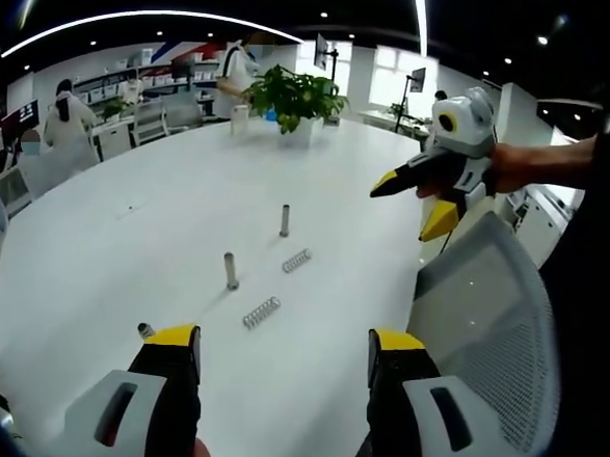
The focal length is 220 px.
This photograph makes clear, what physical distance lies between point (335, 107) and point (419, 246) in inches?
24.37

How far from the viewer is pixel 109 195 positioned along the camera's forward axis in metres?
0.424

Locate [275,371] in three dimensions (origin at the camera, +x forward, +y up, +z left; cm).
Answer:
(19.6, -15.1, 2.8)

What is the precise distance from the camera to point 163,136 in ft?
7.568

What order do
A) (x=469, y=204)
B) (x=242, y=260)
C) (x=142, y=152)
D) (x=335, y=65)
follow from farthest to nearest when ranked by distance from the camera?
(x=335, y=65), (x=142, y=152), (x=242, y=260), (x=469, y=204)

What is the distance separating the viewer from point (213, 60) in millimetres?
4313

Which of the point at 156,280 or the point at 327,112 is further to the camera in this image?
the point at 327,112

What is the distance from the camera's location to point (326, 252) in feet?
1.177

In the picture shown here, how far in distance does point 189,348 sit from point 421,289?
0.370m

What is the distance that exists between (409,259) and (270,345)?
0.283m

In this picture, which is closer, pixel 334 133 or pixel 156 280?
pixel 156 280

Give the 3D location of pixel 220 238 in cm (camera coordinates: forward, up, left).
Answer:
(35.4, -1.7, 14.3)

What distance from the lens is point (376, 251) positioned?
37.5 cm

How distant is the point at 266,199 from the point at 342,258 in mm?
219

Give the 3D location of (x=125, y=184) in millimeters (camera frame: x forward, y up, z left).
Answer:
(482, 134, 530)

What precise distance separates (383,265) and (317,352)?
191 millimetres

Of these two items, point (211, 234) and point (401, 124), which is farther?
point (401, 124)

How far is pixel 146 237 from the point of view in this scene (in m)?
0.326

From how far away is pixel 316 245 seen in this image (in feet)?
1.215

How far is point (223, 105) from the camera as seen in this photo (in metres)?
1.358

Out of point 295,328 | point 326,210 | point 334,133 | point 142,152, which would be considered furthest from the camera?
point 334,133

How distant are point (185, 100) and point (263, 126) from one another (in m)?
1.526

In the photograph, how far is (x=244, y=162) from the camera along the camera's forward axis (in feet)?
2.123
